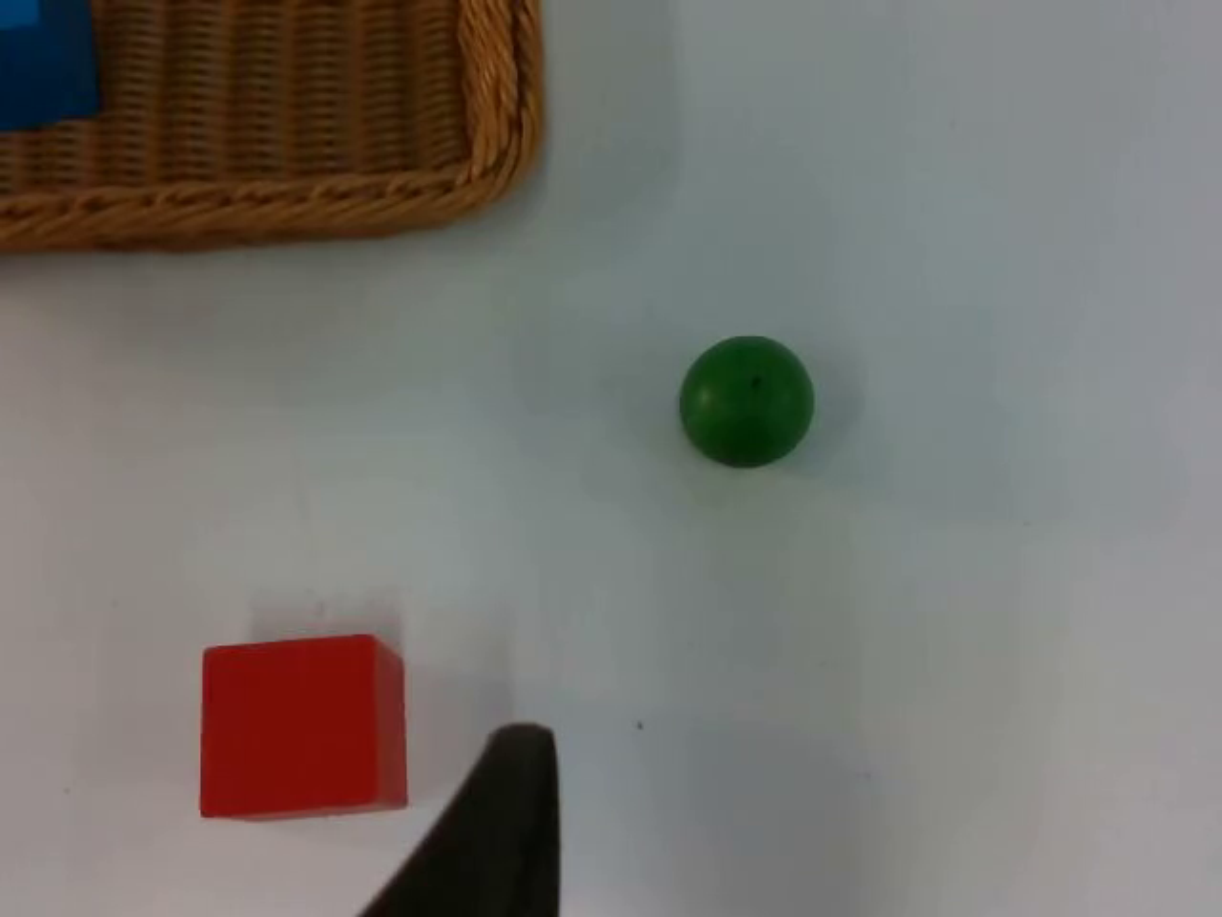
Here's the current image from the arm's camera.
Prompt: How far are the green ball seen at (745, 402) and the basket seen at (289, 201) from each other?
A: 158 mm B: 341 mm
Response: A

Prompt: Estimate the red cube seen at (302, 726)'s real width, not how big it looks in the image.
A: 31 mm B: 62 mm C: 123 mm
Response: B

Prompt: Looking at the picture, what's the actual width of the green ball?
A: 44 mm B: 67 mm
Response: A

